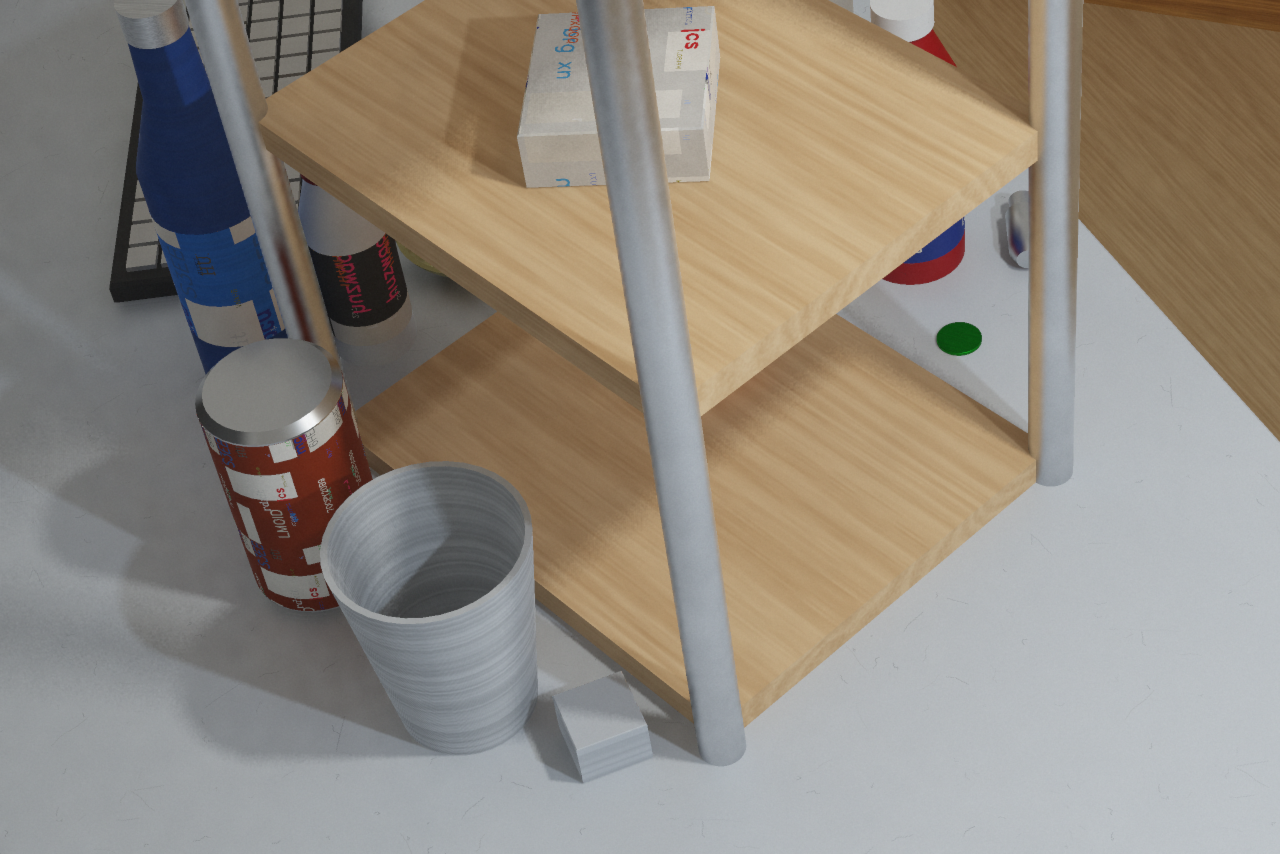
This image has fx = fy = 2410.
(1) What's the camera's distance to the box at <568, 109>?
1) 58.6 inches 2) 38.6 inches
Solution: 2) 38.6 inches
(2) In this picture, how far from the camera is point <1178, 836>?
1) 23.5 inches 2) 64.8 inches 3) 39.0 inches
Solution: 3) 39.0 inches
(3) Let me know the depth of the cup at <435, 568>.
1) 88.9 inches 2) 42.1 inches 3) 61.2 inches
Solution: 2) 42.1 inches
